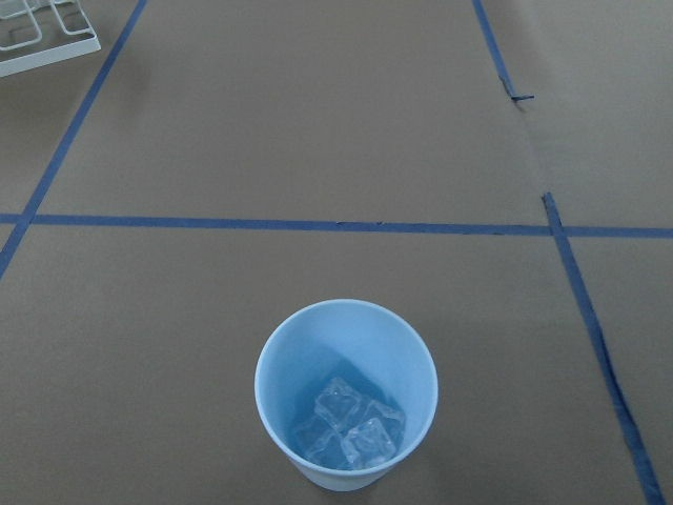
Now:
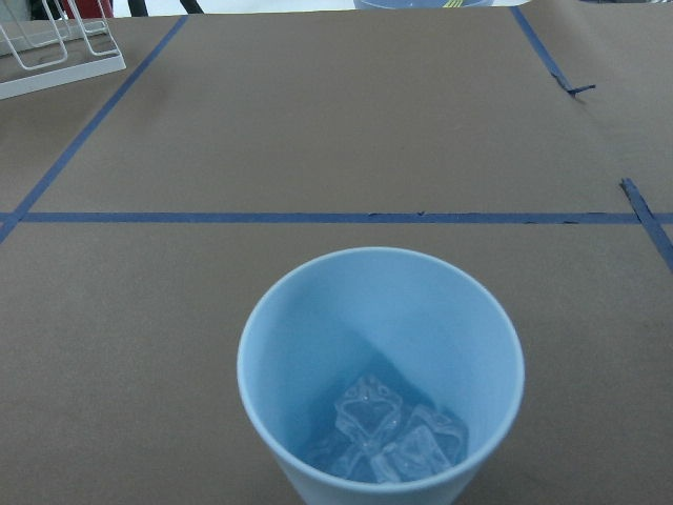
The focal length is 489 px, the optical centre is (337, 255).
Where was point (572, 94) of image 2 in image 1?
[515, 101]
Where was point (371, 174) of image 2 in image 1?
[339, 181]
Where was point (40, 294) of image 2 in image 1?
[64, 295]
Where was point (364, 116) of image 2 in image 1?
[333, 118]
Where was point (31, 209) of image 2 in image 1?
[38, 211]
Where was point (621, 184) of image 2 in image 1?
[543, 198]
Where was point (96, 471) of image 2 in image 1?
[137, 443]
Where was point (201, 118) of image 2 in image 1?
[183, 113]
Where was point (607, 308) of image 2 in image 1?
[516, 311]
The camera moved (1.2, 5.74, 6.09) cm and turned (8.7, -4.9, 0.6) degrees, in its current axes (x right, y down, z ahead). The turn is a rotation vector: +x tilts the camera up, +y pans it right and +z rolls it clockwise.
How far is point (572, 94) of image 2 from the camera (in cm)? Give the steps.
Same point in image 1: (515, 101)
Lens distortion: small
Without the rotation = (515, 101) rotated by (-8.7, 4.9, -0.6) degrees = (555, 174)
Parallax in y = 174 - 94 = 80 px
Pixels from centre = 174 - 255 = -81 px
Depth = (focal length * move down - pixels from centre * move ahead) / parallax = (489 * 5.74 - (-81) * 6.09) / 80 = (2806.86 - (-493.29)) / 80 = 3300.15 / 80 = 41.3 cm
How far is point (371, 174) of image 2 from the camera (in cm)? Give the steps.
Same point in image 1: (339, 181)
Lens distortion: small
Without the rotation = (339, 181) rotated by (-8.7, 4.9, -0.6) degrees = (380, 255)
Parallax in y = 255 - 174 = 81 px
Pixels from centre = 255 - 255 = 0 px
Depth = (focal length * move down - pixels from centre * move ahead) / parallax = (489 * 5.74 - 0 * 6.09) / 81 = (2806.86 - 0) / 81 = 2806.86 / 81 = 34.7 cm
